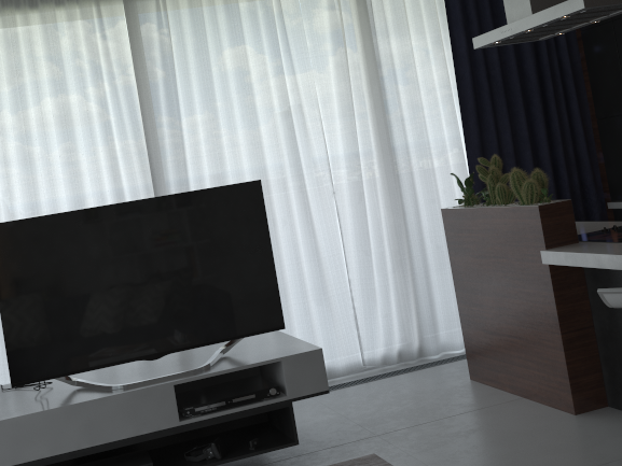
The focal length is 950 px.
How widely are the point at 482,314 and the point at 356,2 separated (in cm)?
219

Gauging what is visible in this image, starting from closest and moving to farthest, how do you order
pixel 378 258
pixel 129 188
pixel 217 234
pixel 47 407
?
pixel 47 407 < pixel 217 234 < pixel 129 188 < pixel 378 258

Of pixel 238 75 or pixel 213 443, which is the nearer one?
pixel 213 443

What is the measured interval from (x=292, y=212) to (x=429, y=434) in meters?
1.83

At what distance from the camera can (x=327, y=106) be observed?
592 cm

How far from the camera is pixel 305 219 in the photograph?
5.87 meters

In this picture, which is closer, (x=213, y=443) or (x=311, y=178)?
(x=213, y=443)

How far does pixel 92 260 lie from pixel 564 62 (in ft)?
12.0

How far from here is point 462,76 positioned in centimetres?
614

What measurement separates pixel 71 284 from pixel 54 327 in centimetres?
20

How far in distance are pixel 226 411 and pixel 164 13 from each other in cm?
256

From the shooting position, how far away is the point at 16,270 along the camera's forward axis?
162 inches

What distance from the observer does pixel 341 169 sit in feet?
19.6

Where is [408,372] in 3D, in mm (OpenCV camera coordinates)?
(582, 834, 5850)

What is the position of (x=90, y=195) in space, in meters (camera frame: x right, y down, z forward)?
(-1.29, -0.22, 5.56)

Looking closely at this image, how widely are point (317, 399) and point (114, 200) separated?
5.38ft

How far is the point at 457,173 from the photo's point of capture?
20.4 ft

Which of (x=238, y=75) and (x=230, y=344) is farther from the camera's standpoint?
(x=238, y=75)

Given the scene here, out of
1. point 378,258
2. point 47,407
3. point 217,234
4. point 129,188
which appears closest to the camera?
point 47,407

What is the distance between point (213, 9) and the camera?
568 cm

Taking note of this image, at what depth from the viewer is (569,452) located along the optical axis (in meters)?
3.96

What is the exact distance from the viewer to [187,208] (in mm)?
4333

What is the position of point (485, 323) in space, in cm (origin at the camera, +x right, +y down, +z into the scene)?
(92, 47, 512)
